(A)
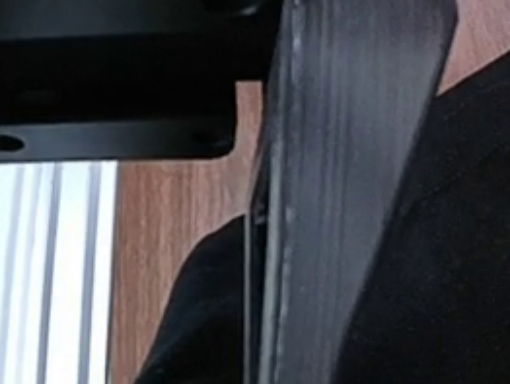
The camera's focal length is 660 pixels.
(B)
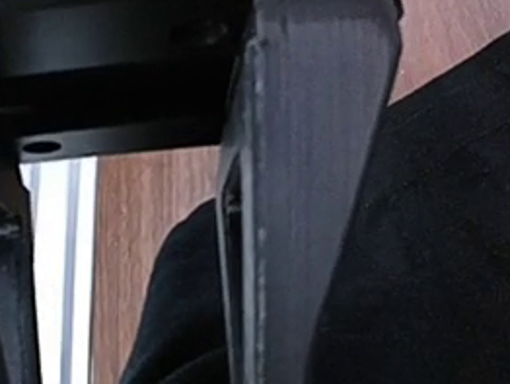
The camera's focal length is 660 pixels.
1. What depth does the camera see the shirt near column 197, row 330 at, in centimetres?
About 22.4 centimeters from the camera.
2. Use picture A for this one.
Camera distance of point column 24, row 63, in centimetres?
The depth is 10.8 centimeters.
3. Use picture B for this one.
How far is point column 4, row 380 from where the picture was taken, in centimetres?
Its depth is about 8.9 centimeters.
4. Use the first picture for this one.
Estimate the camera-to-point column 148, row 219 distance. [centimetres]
The camera is 29.3 centimeters from point column 148, row 219.
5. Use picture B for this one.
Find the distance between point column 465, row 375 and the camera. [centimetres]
19.9 centimeters, roughly.
